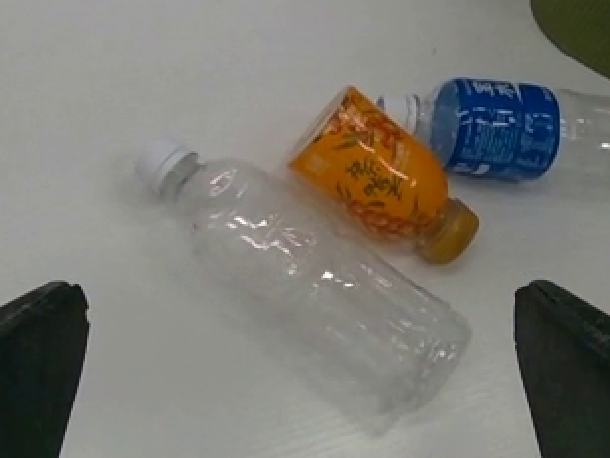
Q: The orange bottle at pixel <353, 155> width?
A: Around 59 millimetres, I'd say.
